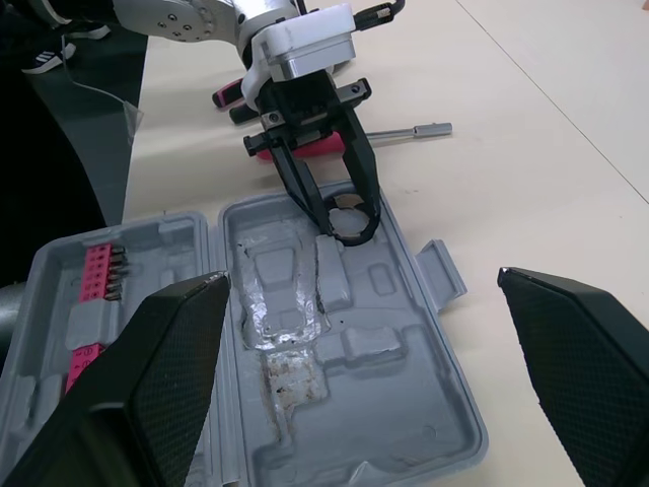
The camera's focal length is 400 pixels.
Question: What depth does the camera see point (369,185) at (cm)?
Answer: around 27.4 cm

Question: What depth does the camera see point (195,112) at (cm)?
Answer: around 40.6 cm

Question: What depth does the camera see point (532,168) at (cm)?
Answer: around 33.6 cm

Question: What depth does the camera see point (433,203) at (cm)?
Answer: around 31.5 cm

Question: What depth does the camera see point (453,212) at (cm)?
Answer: around 30.8 cm

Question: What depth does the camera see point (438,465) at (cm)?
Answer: around 19.1 cm

